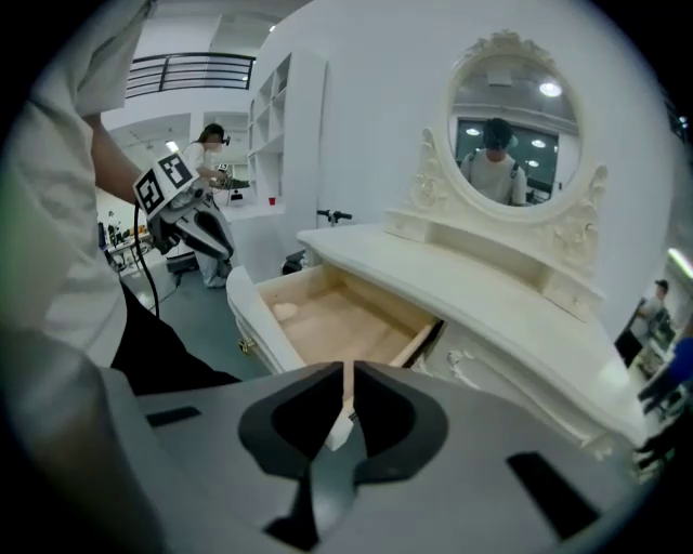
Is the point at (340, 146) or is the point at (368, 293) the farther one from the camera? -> Between the point at (340, 146) and the point at (368, 293), the object deeper in the scene is the point at (340, 146).
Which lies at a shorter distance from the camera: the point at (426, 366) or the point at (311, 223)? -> Comparing how far the point at (426, 366) and the point at (311, 223) are from the camera, the nearer is the point at (426, 366).
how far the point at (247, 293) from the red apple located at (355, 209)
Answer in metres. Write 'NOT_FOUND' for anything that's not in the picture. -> NOT_FOUND
